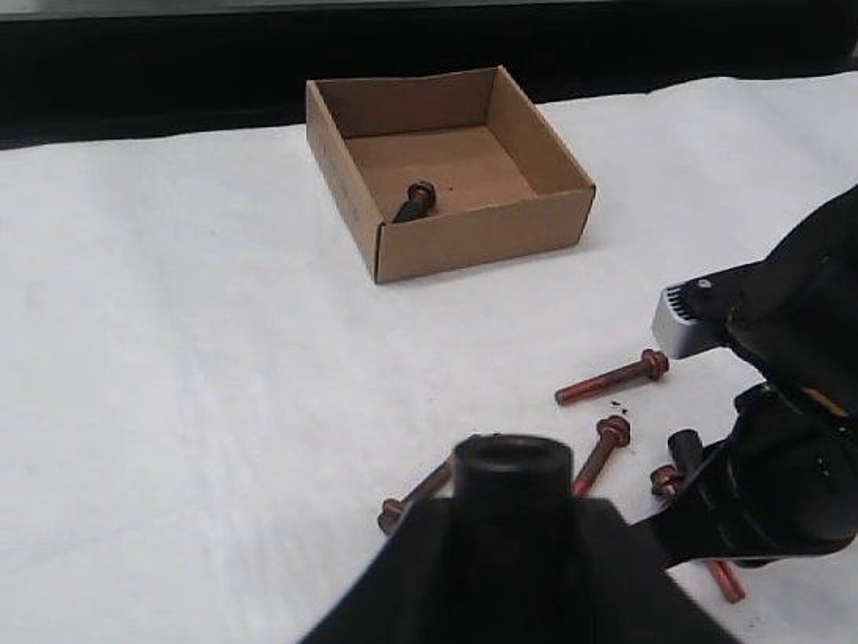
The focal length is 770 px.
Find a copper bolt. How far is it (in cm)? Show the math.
Pixel: (613, 431)
Endpoints: (590, 489), (620, 416)
Span in the image = sqrt((620 - 590)^2 + (489 - 416)^2) = 79 px
Physical span ≈ 4.4 cm
Depth = focal length * physical span / span in the image = 770 * 4.4 / 79 = 42.9 cm
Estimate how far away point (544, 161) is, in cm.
54.7
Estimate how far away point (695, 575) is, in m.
0.385
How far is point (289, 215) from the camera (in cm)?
50.5
